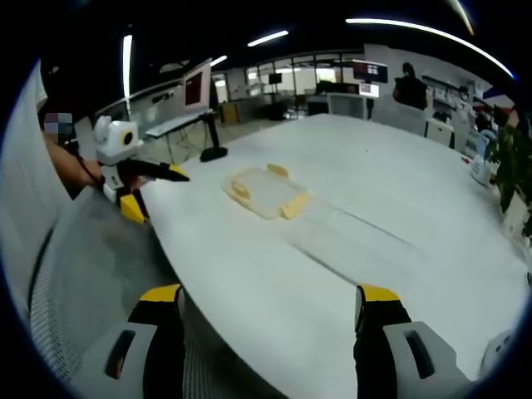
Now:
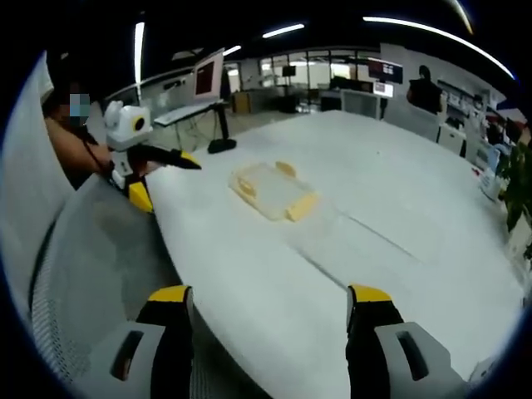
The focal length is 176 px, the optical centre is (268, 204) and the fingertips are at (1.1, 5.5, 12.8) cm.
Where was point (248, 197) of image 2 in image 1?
[242, 199]
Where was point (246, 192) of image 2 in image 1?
[240, 195]
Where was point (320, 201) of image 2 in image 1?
[313, 199]
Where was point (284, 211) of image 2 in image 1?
[279, 210]
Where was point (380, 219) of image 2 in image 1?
[373, 212]
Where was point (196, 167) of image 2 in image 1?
[185, 179]
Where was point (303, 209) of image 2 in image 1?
[297, 207]
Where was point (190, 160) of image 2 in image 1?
[179, 173]
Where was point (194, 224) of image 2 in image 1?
[189, 230]
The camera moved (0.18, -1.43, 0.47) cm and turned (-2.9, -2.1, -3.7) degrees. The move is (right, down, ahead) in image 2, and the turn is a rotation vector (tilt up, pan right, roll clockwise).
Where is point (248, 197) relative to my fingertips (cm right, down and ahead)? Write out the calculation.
Same point in image 1: (242, 199)
Lens distortion: small
With the camera's turn undone = (242, 199) rotated by (2.9, 2.1, 3.7) degrees = (249, 189)
Disparity in y = 189 - 197 = -8 px, too small to triangulate
Depth: about 31.7 cm
Right of the camera = (x - centre x) * depth / focal length = (248 - 268) * 31.7 / 176 = -3.6 cm
Down from the camera = (y - centre y) * depth / focal length = (197 - 204) * 31.7 / 176 = -1.3 cm
From the fingertips = (right, down, depth) - fingertips = (-3.6, -1.3, 31.7) - (1.1, 5.5, 12.8) = (-4.7, -6.8, 18.9) cm
Between the fingers? no
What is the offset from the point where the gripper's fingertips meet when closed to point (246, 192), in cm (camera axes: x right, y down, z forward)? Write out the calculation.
Same point in image 1: (240, 195)
Lens distortion: small
With the camera's turn undone = (240, 195) rotated by (2.9, 2.1, 3.7) degrees = (247, 185)
Disparity in y = 185 - 192 = -7 px, too small to triangulate
Depth: about 32.0 cm
Right of the camera = (x - centre x) * depth / focal length = (246 - 268) * 32.0 / 176 = -4.0 cm
Down from the camera = (y - centre y) * depth / focal length = (192 - 204) * 32.0 / 176 = -2.2 cm
From the fingertips = (right, down, depth) - fingertips = (-4.0, -2.2, 32.0) - (1.1, 5.5, 12.8) = (-5.1, -7.7, 19.2) cm
Between the fingers? no
